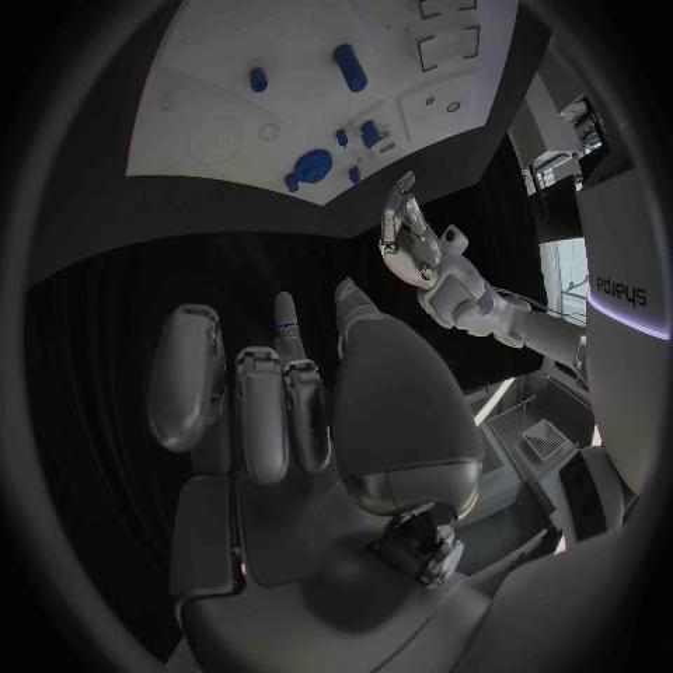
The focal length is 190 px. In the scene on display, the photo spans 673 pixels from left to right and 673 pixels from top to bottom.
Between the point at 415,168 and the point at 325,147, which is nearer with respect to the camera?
the point at 325,147

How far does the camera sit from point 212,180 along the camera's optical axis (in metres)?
0.188

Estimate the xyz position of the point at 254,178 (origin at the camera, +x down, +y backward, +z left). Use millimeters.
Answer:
(-186, -226, 115)

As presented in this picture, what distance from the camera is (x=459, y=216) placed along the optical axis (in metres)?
1.115

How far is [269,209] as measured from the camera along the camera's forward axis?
1.106ft

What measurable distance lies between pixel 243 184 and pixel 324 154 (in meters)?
0.127

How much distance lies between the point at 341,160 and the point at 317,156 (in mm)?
64

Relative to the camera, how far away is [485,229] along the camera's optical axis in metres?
1.127

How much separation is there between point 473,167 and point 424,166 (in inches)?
8.28

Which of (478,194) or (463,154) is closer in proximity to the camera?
(463,154)

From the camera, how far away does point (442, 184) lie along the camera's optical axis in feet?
1.551

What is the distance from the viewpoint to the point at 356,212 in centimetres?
54.1

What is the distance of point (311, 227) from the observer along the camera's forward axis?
1.738 ft

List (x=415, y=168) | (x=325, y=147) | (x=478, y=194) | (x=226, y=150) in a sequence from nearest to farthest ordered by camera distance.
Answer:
(x=226, y=150), (x=325, y=147), (x=415, y=168), (x=478, y=194)

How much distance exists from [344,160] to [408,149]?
0.129 meters

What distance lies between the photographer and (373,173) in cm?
34.0

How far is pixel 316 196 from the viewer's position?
0.360m

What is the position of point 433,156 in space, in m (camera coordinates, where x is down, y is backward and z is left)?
(-0.321, -0.309, -0.226)

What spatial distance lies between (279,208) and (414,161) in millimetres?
307

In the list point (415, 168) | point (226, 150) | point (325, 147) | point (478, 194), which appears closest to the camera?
point (226, 150)

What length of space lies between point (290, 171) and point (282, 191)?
0.046 meters

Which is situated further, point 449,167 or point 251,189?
point 449,167

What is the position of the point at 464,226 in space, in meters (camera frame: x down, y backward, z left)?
(-0.658, -1.109, -0.989)
